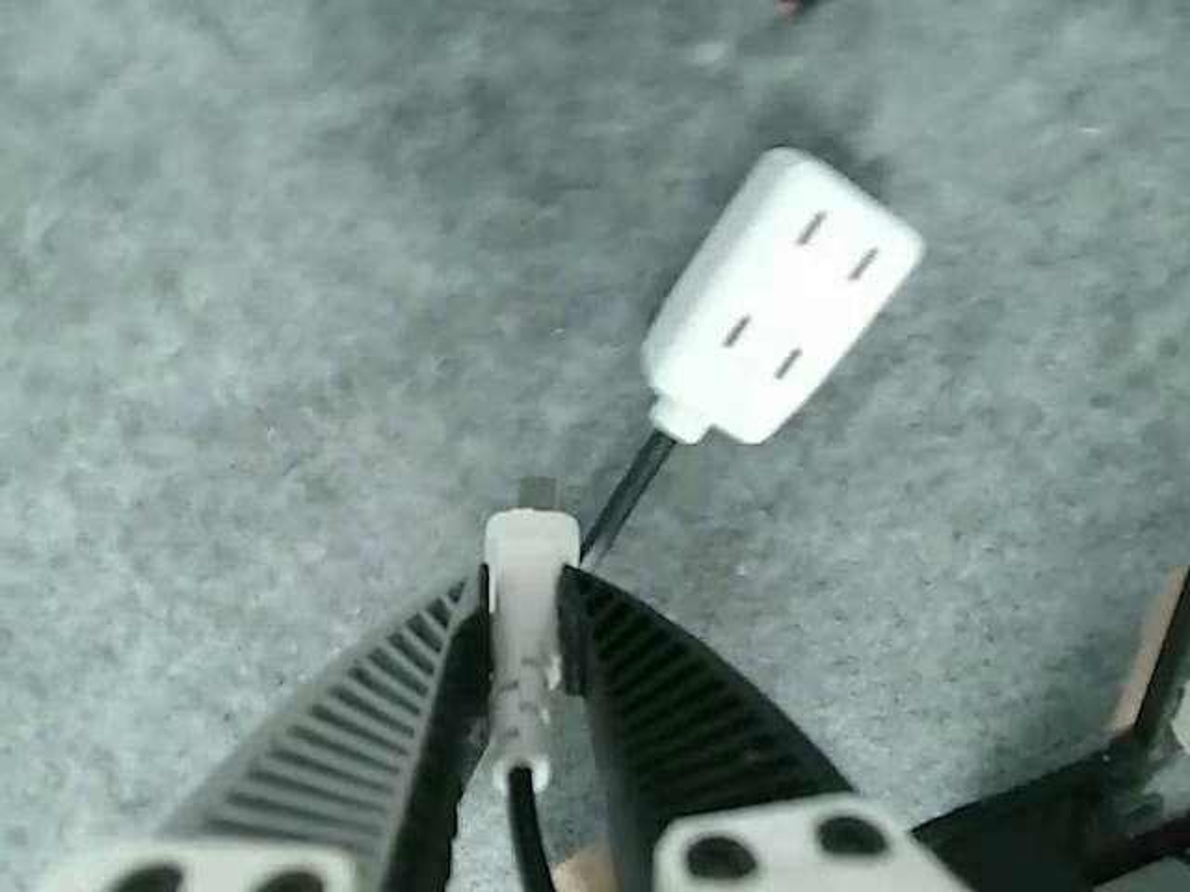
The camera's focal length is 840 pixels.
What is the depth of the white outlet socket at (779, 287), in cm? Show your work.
Physical span ≈ 5.8 cm
Opposite edges: (669, 432), (856, 188)
Apparent span = sqrt((856 - 669)^2 + (432 - 188)^2) = 307 px
Depth = focal length * physical span / apparent span = 840 * 5.8 / 307 = 15.9 cm
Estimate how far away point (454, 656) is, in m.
0.104
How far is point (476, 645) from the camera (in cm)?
11.3
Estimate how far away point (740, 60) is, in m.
0.154
